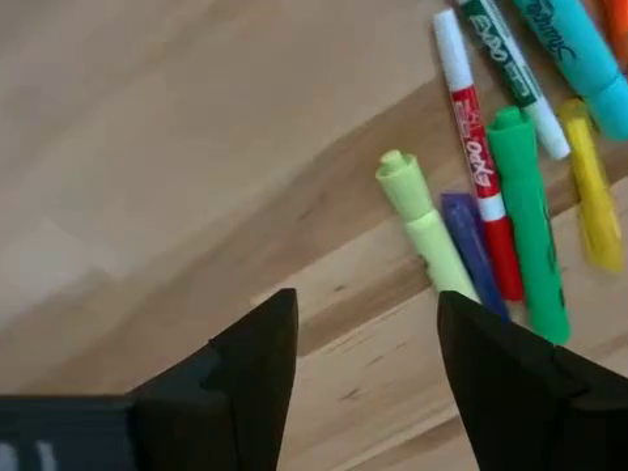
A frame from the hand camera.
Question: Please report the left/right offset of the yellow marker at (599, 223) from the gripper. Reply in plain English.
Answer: Measured left/right from the fingertips, the yellow marker at (599, 223) sits 0.114m to the right.

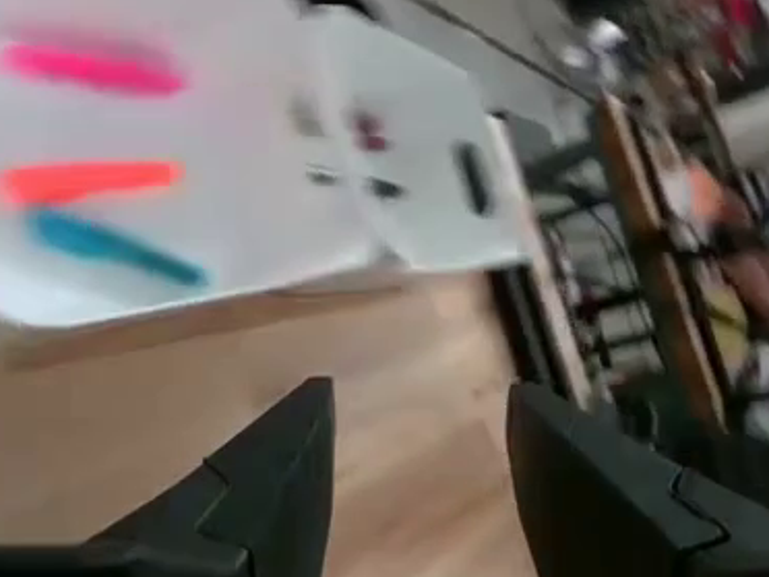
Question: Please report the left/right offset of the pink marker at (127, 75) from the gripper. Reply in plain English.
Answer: Measured left/right from the fingertips, the pink marker at (127, 75) sits 0.123m to the left.

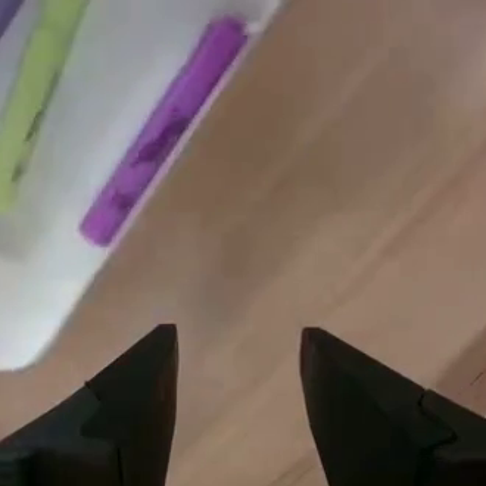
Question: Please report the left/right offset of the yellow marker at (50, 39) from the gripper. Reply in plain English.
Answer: Measured left/right from the fingertips, the yellow marker at (50, 39) sits 0.078m to the left.

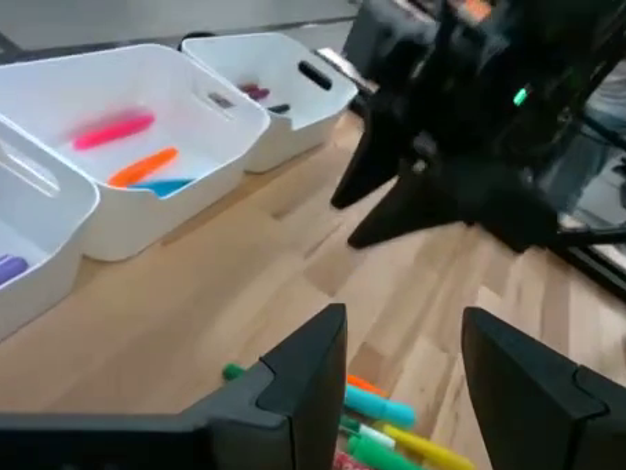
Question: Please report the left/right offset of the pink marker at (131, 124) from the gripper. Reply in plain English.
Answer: Measured left/right from the fingertips, the pink marker at (131, 124) sits 0.246m to the left.

